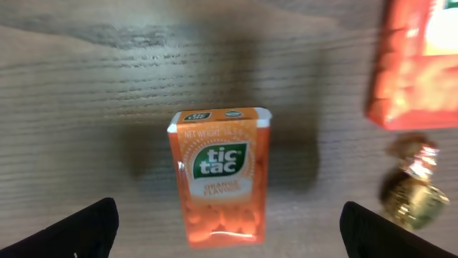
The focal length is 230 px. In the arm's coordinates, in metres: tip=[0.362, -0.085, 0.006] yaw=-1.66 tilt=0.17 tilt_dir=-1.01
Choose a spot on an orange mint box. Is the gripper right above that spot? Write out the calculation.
Orange mint box: at (221, 175)
Going straight down, the gripper lands at: (224, 211)
Gap right in the picture ≈ -0.001 m
Gap up in the picture ≈ 0.018 m
Picture right, in the arm's axes = (cos(yaw), sin(yaw)) = (cos(-1.66), sin(-1.66)) = (-0.089, -0.996)
Picture up, in the arm's axes = (-sin(yaw), cos(yaw)) = (0.996, -0.089)
Move = gap right × picture right + gap up × picture up = -0.001 × (-0.089, -0.996) + 0.018 × (0.996, -0.089) = (0.018, -0.001) m
Goal = tip + move = (0.362, -0.085) + (0.018, -0.001) = (0.380, -0.086) m
Distance to move = √(0.018² + (-0.001)²) = 0.018 m
Lined up (within 0.02 m)? 0.018 < 0.02, so yes
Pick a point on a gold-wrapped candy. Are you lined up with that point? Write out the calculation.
Gold-wrapped candy: at (411, 182)
Going straight down, the gripper lands at: (224, 211)
Gap right in the picture ≈ 0.087 m
Gap up in the picture ≈ 0.007 m
Picture right, in the arm's axes = (cos(yaw), sin(yaw)) = (cos(-1.66), sin(-1.66)) = (-0.089, -0.996)
Picture up, in the arm's axes = (-sin(yaw), cos(yaw)) = (0.996, -0.089)
Move = gap right × picture right + gap up × picture up = 0.087 × (-0.089, -0.996) + 0.007 × (0.996, -0.089) = (-0.001, -0.087) m
Goal = tip + move = (0.362, -0.085) + (-0.001, -0.087) = (0.361, -0.172) m
Distance to move = √((-0.001)² + (-0.087)²) = 0.087 m
Lined up (within 0.02 m)? 0.087 ≥ 0.02, so no
